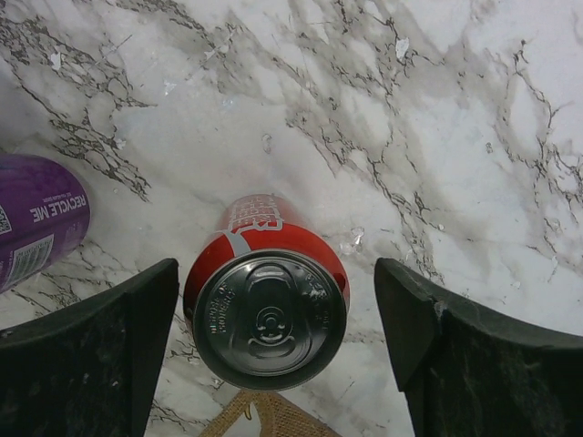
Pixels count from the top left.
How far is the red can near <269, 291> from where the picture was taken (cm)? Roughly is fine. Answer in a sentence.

The range from the camera to the red can near <269, 291> is 12 cm.

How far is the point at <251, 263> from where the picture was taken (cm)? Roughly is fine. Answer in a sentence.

The range from the camera to the point at <251, 263> is 12 cm.

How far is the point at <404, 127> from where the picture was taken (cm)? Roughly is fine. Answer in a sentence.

The range from the camera to the point at <404, 127> is 23 cm.

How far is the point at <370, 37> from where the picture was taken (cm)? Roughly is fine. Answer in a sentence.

The range from the camera to the point at <370, 37> is 22 cm.

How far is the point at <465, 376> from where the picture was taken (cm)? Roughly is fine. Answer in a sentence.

The range from the camera to the point at <465, 376> is 7 cm.

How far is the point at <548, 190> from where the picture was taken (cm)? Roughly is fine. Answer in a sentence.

The range from the camera to the point at <548, 190> is 26 cm.

